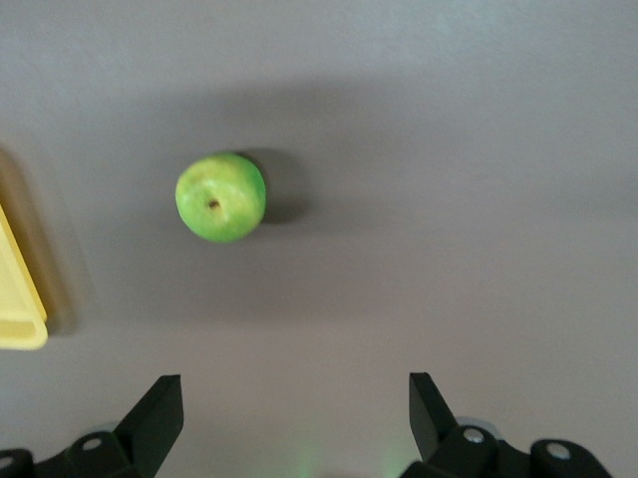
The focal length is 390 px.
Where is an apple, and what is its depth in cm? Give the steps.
Location: (220, 196)
Edge pixels: (177, 209), (265, 187)
Apparent span = √((265 - 177)² + (209 - 187)²) = 91 px
Real span ≈ 8.1 cm
Depth = focal length · real span / apparent span = 390 · 8.1 / 91 = 34.7 cm
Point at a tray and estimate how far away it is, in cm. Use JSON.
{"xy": [21, 310], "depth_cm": 50.2}
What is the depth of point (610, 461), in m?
0.506
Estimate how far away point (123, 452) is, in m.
0.102
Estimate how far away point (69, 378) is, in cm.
55.8
